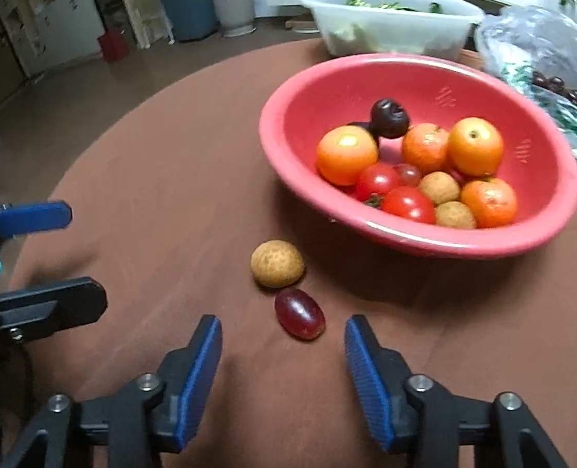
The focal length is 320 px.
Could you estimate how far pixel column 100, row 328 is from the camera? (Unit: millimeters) 162 millimeters
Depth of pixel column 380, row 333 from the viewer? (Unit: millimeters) 143 millimeters
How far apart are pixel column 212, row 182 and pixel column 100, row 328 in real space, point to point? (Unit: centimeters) 13.0 centimeters
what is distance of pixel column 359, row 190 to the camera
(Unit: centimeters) 17.4 centimeters
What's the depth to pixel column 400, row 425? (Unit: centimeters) 6.3 centimeters
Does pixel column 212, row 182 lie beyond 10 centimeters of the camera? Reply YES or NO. YES
